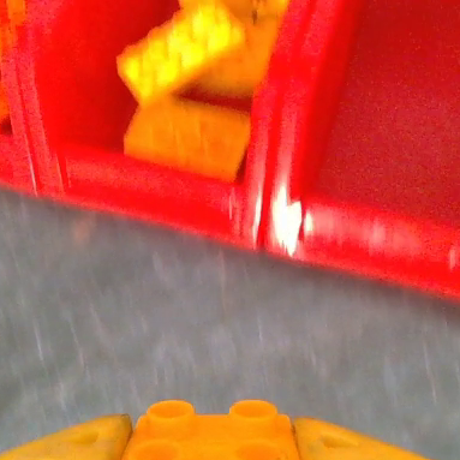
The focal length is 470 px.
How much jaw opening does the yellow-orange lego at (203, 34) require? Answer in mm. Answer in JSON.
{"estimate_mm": 32}
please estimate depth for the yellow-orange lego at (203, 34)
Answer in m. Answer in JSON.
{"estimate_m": 0.242}
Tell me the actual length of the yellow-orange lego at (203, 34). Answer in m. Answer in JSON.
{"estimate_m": 0.065}
